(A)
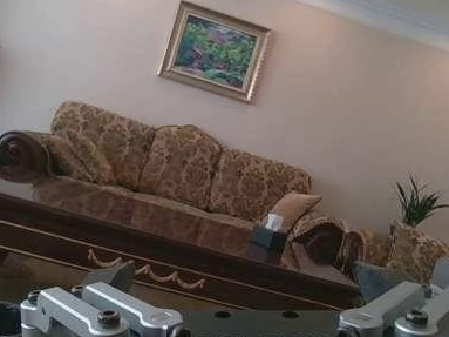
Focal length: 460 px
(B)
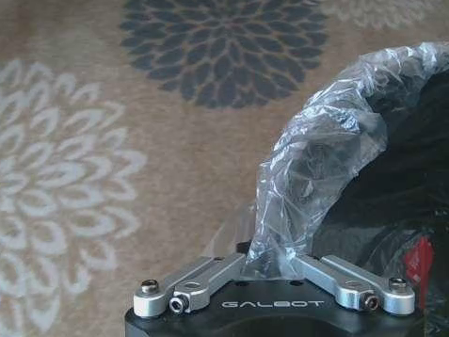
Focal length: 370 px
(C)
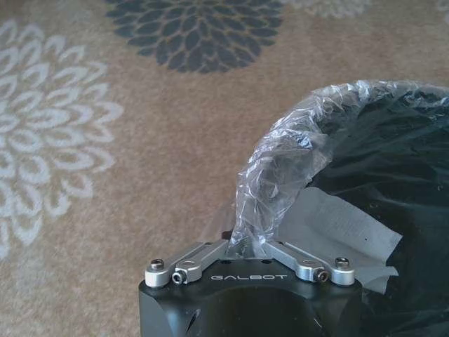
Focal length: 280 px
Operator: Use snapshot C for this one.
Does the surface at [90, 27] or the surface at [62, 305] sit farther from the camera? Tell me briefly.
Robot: The farther one is the surface at [90, 27].
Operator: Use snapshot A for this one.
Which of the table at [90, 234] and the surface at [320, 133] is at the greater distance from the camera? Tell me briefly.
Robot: The surface at [320, 133], I'd say.
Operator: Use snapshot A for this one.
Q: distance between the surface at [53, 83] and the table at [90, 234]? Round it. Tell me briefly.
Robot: Best guess: 2.3 m.
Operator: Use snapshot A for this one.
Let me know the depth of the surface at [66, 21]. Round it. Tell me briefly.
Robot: Looks like 3.6 m.
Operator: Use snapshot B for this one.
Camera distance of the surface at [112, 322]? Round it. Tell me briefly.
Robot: Approximately 0.5 m.
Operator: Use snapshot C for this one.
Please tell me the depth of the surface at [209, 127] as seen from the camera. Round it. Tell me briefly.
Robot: 0.5 m or so.
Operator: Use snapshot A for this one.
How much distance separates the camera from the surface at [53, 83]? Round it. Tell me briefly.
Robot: Roughly 3.6 m from the viewpoint.
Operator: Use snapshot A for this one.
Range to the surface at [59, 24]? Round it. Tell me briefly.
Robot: Roughly 3.6 m.
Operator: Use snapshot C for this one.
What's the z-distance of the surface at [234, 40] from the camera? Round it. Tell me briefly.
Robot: 0.6 m or so.
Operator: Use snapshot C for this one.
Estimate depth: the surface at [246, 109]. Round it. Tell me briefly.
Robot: It's 0.5 m away.
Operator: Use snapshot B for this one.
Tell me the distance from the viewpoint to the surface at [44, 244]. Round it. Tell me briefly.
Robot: Looks like 0.5 m.
